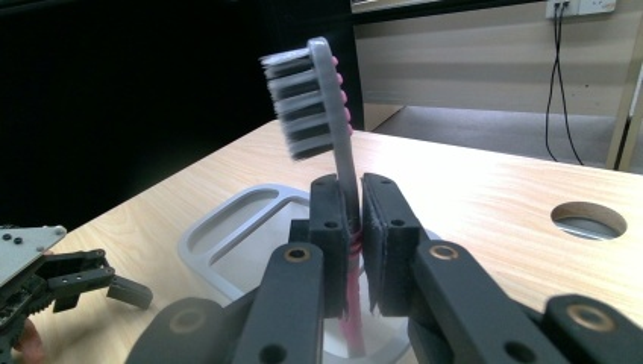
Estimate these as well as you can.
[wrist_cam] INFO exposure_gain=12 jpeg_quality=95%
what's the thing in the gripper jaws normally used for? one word Brushing
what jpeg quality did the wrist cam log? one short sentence The logged JPEG quality is 95%.
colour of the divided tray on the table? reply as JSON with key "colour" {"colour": "grey"}
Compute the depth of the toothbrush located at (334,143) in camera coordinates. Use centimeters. Depth: 9.2 centimetres.
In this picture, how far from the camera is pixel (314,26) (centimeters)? Pixel (314,26) sits about 127.9 centimetres away.
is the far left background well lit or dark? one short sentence The far left background is very dark, almost black.
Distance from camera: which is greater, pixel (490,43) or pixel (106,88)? Looks like pixel (490,43).
